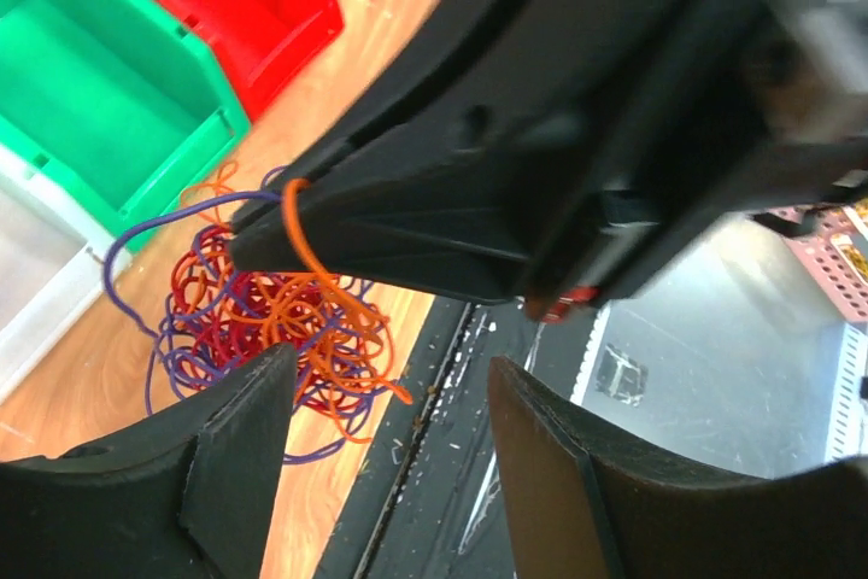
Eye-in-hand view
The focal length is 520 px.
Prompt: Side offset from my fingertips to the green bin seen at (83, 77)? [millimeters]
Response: left by 219 millimeters

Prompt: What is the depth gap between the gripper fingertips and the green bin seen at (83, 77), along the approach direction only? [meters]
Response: approx. 0.259 meters

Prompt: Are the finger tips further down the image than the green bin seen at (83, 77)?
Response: yes

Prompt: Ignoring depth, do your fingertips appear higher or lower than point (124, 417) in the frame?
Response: higher

